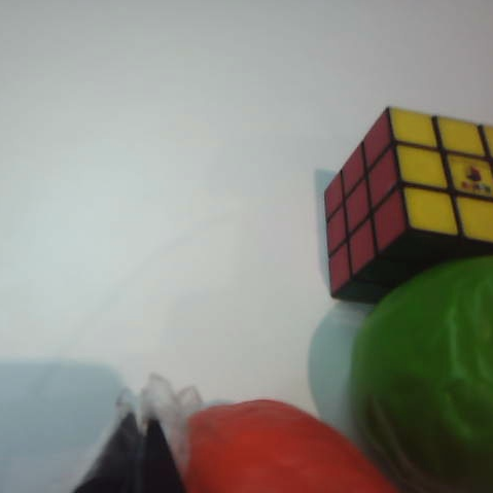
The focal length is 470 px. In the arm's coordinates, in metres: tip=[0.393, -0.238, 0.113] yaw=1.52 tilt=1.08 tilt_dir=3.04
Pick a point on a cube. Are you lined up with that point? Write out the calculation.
Cube: pixel (415, 202)
Spot straight below the gripper: (134, 478)
Offset right in the picture: about 0.087 m
Offset up in the picture: about 0.079 m
Picture right, in the arm's axes = (cos(yaw), sin(yaw)) = (cos(1.52), sin(1.52)) = (0.051, 0.999)
Picture up, in the arm's axes = (-sin(yaw), cos(yaw)) = (-0.999, 0.051)
Move = offset right * picture right + offset up * picture up = 0.087 * (0.051, 0.999) + 0.079 * (-0.999, 0.051) = (-0.074, 0.091) m
Goal = tip + move = (0.393, -0.238) + (-0.074, 0.091) = (0.319, -0.147) m
Length of the move = sqrt((-0.074)^2 + 0.091^2) = 0.117 m
Lined up (within 0.02 m)? 0.117 >= 0.02, so no
